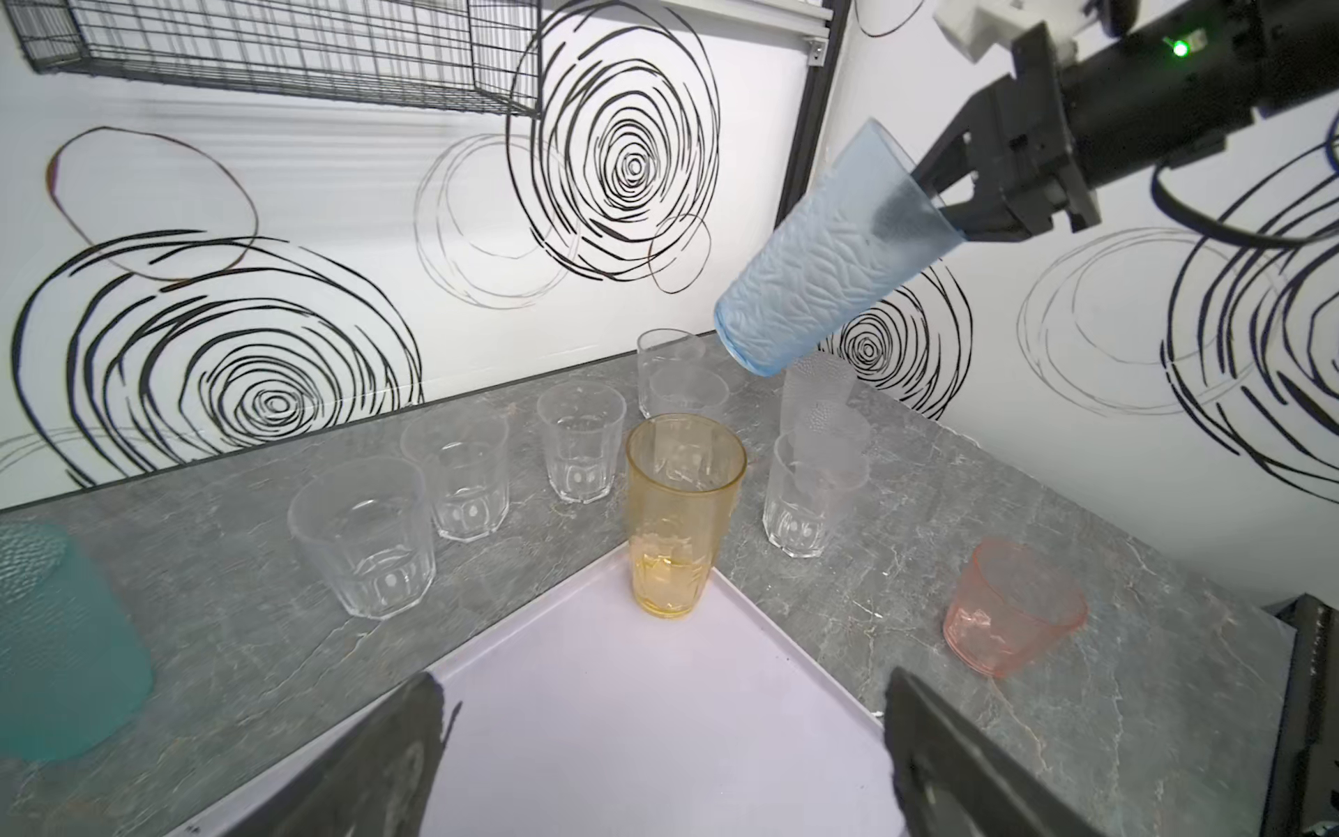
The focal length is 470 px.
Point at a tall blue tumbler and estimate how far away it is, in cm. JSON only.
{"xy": [862, 234], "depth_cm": 25.3}
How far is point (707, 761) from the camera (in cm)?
30.2
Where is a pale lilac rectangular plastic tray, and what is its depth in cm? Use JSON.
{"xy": [639, 725], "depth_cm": 31.4}
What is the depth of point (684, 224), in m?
0.729
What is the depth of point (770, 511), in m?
0.448
